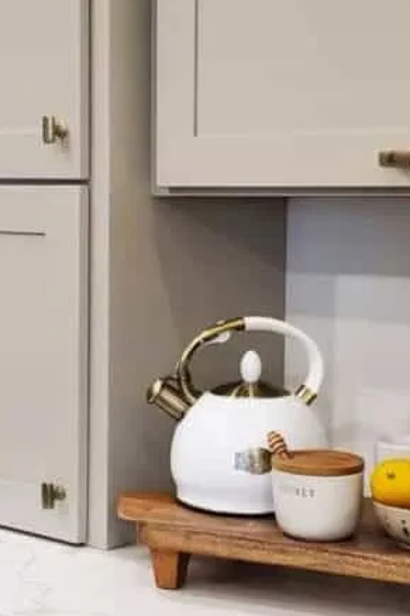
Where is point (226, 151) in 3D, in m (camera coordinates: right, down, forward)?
(0.03, -0.20, 1.64)

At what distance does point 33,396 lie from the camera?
1.81 meters

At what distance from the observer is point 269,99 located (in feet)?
5.24

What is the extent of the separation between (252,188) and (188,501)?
408 millimetres

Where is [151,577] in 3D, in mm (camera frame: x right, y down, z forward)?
(-69, 346, 1629)

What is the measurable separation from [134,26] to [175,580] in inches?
29.3

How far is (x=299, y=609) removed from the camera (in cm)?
150

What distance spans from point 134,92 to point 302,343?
1.38 ft

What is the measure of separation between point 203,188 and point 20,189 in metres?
0.29

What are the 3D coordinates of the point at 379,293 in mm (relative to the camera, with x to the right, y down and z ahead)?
(254, -21, 1849)

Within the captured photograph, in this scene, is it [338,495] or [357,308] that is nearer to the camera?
[338,495]

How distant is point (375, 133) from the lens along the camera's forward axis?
149cm

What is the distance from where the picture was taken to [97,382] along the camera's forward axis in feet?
5.71

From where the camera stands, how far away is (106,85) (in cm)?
171

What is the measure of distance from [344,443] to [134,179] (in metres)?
0.51

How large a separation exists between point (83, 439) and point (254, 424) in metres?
0.28

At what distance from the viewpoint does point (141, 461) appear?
1.80 metres

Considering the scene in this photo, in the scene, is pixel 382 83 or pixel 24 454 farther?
pixel 24 454

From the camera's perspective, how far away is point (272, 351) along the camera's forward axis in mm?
1970

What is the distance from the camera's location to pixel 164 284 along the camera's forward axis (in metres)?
1.80

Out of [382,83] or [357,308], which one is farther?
[357,308]
